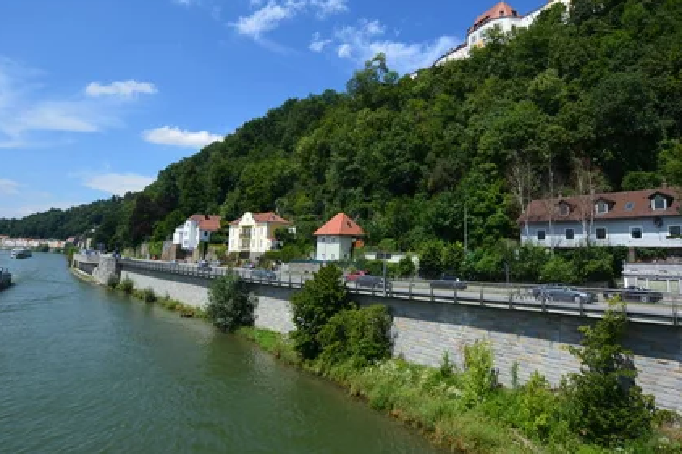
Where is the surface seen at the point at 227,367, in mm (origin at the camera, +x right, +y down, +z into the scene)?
(-6607, 8127, 28689)

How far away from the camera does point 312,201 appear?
2833 inches

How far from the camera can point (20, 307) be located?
5151 centimetres

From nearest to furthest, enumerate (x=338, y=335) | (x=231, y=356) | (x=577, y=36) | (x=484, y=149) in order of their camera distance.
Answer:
(x=338, y=335) → (x=231, y=356) → (x=484, y=149) → (x=577, y=36)

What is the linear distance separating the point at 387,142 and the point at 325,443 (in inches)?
1812

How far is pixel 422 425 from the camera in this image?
18890 millimetres

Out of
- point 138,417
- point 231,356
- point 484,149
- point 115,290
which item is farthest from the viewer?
point 115,290

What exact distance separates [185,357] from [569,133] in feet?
122

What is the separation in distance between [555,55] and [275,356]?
1866 inches

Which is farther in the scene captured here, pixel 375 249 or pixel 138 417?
pixel 375 249

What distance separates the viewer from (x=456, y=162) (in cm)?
5043

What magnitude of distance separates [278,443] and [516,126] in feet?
122

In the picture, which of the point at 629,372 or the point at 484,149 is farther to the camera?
the point at 484,149

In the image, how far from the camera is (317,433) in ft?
63.4

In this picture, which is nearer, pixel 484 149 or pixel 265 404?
pixel 265 404

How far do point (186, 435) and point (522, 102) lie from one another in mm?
44259

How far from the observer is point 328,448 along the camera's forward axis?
18048 mm

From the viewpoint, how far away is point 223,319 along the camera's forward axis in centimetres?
3840

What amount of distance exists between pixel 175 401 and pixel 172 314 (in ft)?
89.2

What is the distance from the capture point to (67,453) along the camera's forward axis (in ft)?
58.9

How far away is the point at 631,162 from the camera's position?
134 feet

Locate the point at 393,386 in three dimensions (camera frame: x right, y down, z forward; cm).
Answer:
(239, 709, 2163)

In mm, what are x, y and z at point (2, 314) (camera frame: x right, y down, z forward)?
(-31875, 8057, 46945)
